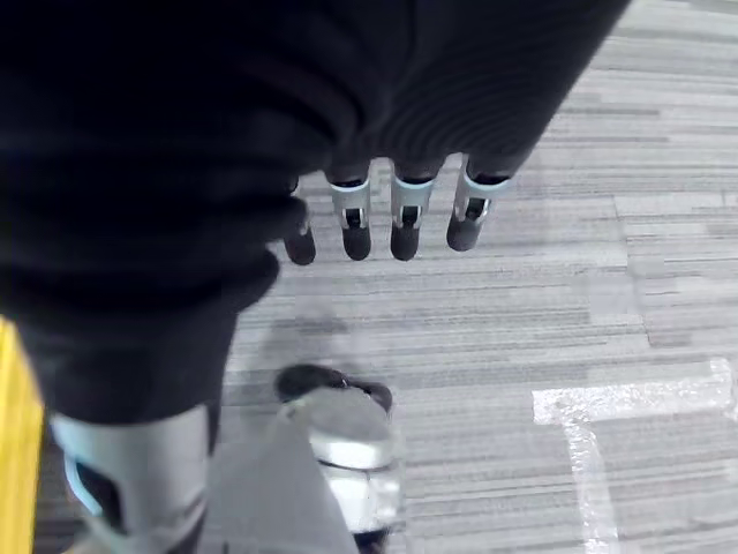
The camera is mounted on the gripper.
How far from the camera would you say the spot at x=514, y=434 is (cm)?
That's 56.0 cm.
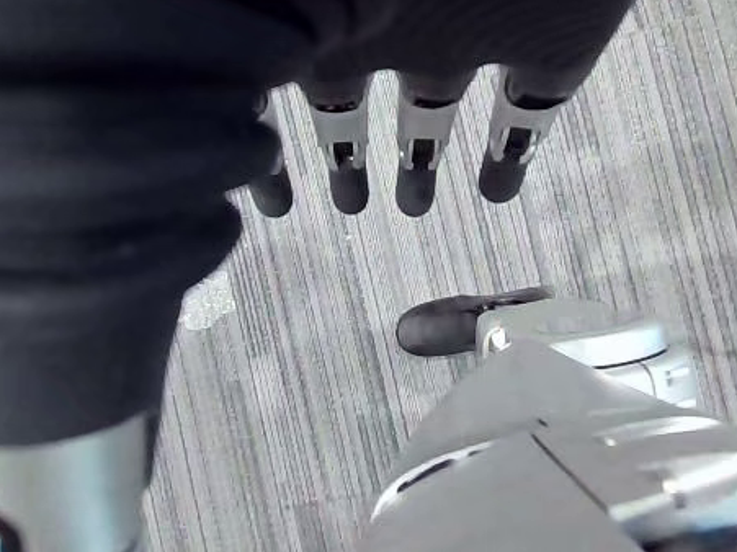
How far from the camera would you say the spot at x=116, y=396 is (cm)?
That's 6.6 cm.
